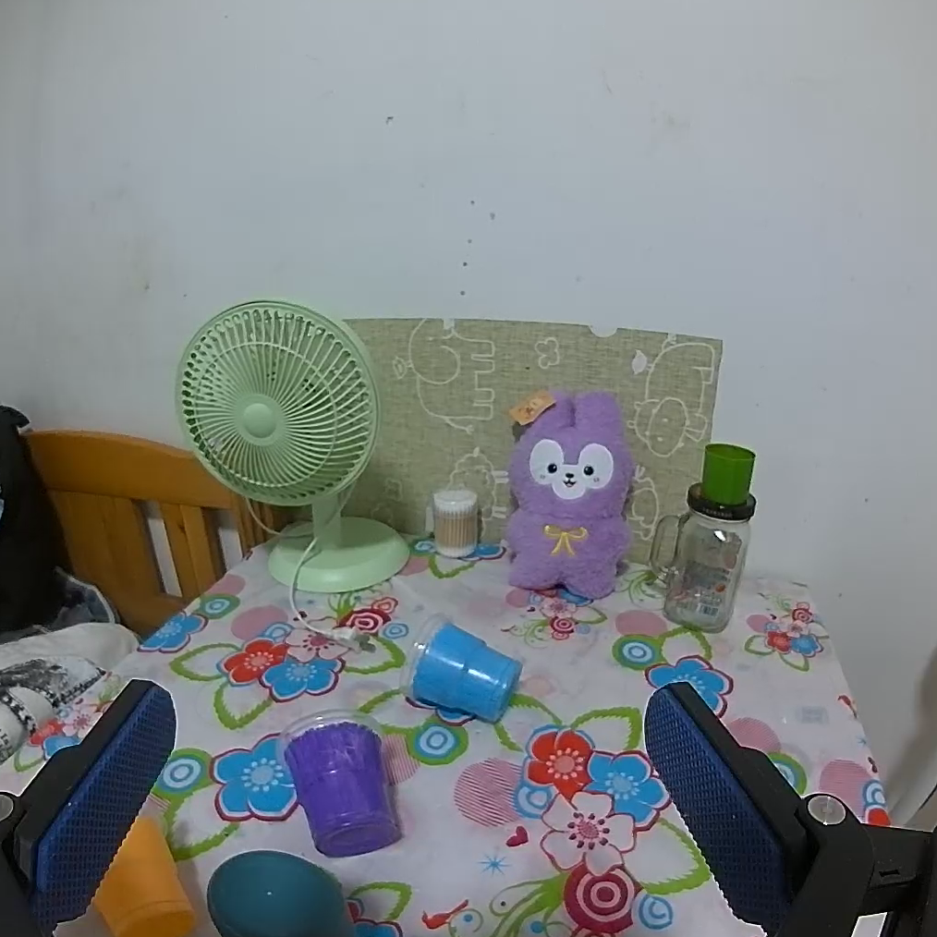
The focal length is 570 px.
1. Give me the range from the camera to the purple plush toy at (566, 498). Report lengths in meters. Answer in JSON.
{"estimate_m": 0.580}
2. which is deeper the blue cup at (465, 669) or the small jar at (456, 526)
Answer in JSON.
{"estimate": "small jar"}
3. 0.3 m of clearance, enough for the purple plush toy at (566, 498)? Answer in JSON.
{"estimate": true}
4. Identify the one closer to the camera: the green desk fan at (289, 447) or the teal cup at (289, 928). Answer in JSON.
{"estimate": "teal cup"}
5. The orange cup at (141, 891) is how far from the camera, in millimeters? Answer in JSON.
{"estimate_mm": 240}
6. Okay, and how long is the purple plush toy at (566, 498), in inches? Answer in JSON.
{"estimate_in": 8.8}
